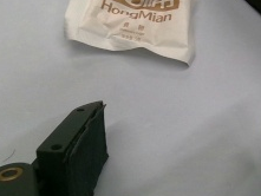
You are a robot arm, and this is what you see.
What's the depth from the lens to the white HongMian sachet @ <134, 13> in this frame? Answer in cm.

The white HongMian sachet @ <134, 13> sits about 13.5 cm away.

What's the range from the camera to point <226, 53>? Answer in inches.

Somewhere near 5.1 in.

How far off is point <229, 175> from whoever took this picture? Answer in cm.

About 10.1 cm from the camera.

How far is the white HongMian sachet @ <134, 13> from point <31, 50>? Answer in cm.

Roughly 5.4 cm.

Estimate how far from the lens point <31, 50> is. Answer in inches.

Maybe 5.2 in.

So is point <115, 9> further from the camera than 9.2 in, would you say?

Nope

